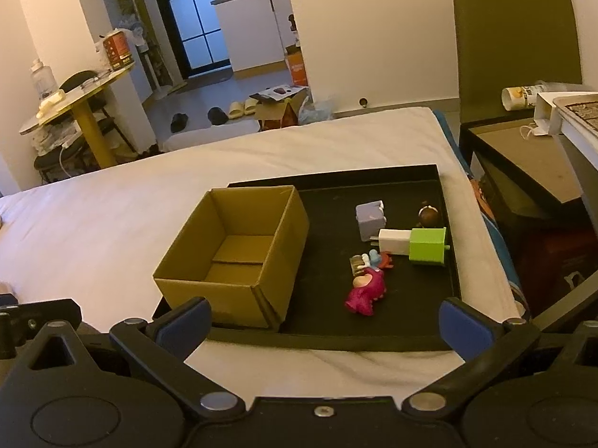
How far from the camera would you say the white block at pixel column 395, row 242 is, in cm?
roughly 46.9 cm

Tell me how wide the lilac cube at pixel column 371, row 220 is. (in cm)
roughly 4.0 cm

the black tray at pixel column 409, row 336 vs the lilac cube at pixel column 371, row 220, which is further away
the lilac cube

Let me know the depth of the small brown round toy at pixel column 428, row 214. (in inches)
roughly 19.5 in

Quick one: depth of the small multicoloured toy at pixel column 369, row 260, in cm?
roughly 46.5 cm

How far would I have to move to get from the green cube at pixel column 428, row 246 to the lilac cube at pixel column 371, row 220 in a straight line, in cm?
roughly 9.4 cm

